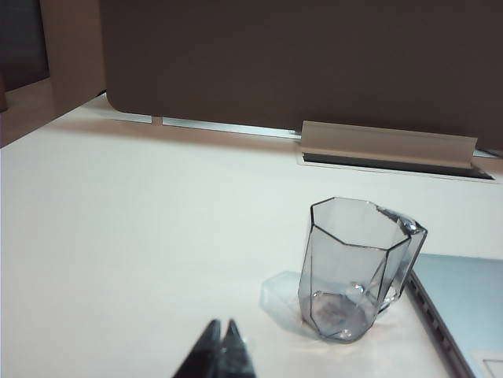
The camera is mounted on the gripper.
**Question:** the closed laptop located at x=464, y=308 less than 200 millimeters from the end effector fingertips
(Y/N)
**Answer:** N

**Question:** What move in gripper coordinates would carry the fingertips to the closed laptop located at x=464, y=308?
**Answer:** 196 millimeters right, 174 millimeters down, 171 millimeters forward

